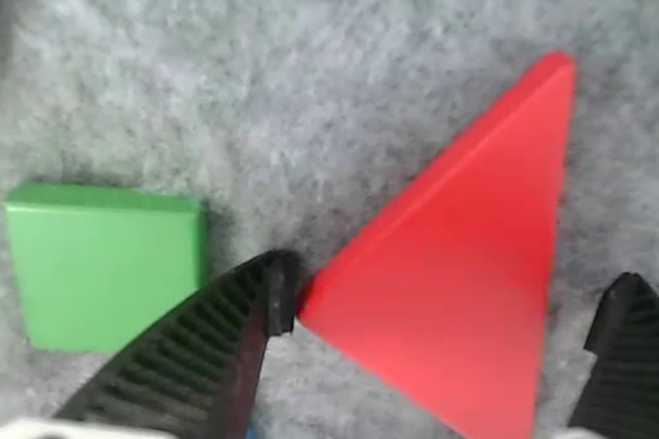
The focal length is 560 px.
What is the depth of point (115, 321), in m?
0.11
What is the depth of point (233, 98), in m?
0.10
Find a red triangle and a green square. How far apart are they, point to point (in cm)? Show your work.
Red triangle: pixel (463, 269), depth ≈ 10.9 cm
Green square: pixel (108, 260), depth ≈ 10.7 cm
Offset in the image plane ≈ 6.8 cm
Depth offset = 10.9 − 10.7 = 0.2 cm
Distance = √(offset in the image plane² + depth offset²) = √(6.8² + 0.2²) = 6.8 cm
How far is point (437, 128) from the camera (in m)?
0.10
